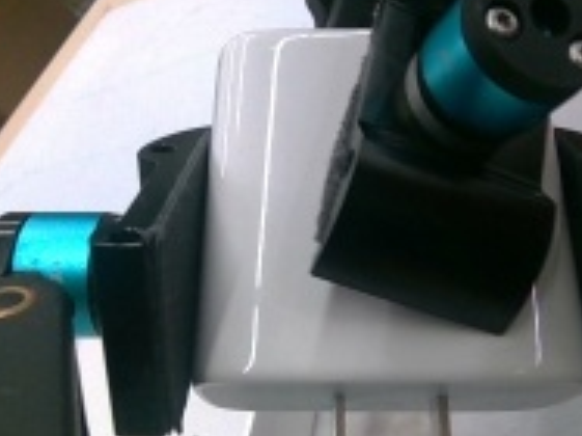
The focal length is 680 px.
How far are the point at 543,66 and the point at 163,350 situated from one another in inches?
2.01

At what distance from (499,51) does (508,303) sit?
0.094ft

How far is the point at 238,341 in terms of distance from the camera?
0.08m

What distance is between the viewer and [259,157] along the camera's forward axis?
0.09 m

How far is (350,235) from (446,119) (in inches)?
0.70

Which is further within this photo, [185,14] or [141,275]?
[185,14]

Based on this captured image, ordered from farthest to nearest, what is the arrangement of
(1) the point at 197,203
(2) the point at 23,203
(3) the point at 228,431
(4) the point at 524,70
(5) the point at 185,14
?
1. (5) the point at 185,14
2. (2) the point at 23,203
3. (3) the point at 228,431
4. (1) the point at 197,203
5. (4) the point at 524,70

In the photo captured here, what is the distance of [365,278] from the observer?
80 millimetres

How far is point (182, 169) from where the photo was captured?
0.290ft

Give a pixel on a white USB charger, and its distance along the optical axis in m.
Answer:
(272, 269), 0.085 m

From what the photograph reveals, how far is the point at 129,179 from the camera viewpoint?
37.2 cm

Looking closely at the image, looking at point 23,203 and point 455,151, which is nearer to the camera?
point 455,151

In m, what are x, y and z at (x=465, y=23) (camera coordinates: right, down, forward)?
(0.019, -0.021, 0.071)

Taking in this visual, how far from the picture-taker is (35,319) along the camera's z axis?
0.219ft

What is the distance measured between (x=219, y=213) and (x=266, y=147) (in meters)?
0.01

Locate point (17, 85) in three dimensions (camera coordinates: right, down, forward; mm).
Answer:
(-980, -477, 2435)

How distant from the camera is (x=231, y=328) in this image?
84mm

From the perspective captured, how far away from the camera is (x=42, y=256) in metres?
0.08
